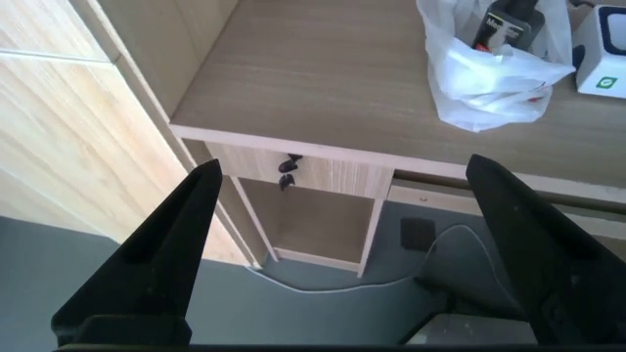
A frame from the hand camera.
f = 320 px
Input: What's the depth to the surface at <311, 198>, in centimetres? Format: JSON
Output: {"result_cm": 101.5}
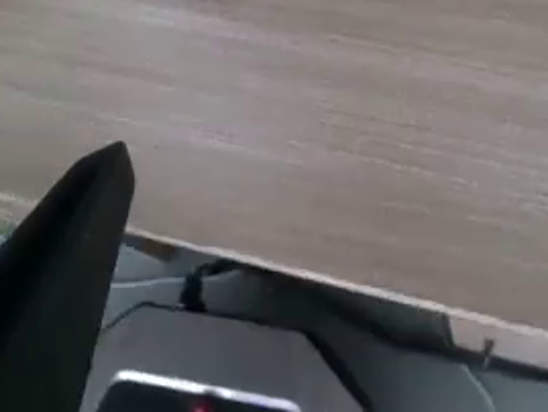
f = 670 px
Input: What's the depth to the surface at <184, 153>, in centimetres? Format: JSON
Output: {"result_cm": 39.4}
